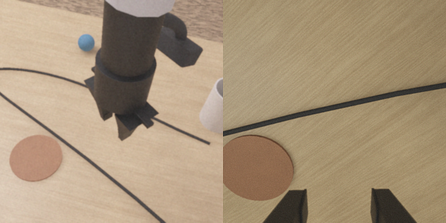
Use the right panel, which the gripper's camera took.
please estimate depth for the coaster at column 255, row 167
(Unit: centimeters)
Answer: Estimated at 28.6 centimeters.
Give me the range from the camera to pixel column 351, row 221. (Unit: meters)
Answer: It's 0.315 meters away.
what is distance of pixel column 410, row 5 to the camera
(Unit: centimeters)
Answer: About 22.2 centimeters from the camera.
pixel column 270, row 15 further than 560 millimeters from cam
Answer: No
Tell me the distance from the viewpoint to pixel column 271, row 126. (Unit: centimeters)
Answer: Somewhere near 27.1 centimeters.
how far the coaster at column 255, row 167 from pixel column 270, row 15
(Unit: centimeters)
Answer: Around 18.1 centimeters, point to point.
